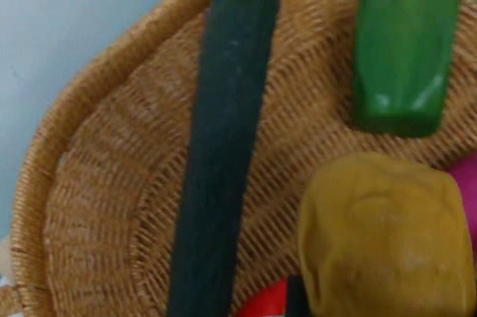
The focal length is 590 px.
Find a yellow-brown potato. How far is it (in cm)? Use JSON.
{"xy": [385, 248], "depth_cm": 15.5}
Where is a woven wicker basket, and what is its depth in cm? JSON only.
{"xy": [97, 214], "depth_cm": 39.9}
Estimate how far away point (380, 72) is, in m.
0.347
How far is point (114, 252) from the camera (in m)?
0.401
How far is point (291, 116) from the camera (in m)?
0.407
